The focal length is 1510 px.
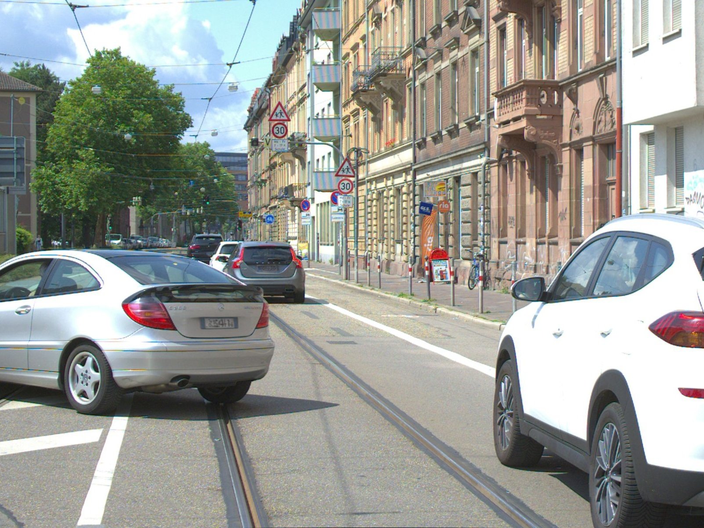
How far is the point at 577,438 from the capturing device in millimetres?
8249

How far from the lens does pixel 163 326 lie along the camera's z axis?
12.2 metres

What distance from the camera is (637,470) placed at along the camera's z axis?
700cm

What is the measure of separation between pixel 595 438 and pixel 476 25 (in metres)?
37.1

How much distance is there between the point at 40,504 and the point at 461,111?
39.7m

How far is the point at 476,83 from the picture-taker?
148 ft

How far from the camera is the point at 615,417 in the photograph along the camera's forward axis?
735 centimetres

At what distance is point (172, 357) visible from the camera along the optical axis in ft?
40.1

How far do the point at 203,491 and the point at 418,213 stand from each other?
4748 centimetres

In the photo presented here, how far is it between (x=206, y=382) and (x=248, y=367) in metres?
0.41

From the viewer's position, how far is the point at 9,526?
7.95 metres

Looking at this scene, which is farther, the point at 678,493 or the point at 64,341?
the point at 64,341

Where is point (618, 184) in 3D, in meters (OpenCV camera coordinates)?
(5.52, -1.63, 31.11)

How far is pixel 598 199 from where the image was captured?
31.7 m

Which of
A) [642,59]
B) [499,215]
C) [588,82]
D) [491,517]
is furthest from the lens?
[499,215]

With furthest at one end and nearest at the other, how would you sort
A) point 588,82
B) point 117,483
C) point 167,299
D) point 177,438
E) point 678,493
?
point 588,82 → point 167,299 → point 177,438 → point 117,483 → point 678,493

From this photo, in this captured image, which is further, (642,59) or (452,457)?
(642,59)

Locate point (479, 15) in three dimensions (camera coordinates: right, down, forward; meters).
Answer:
(3.70, -7.14, 43.47)

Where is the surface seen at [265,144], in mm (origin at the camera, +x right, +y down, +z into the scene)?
(-3082, -4215, 53699)

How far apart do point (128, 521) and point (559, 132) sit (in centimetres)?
2642

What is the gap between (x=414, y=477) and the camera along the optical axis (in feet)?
31.7

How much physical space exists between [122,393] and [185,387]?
57 centimetres

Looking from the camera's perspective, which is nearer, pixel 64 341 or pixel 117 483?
pixel 117 483
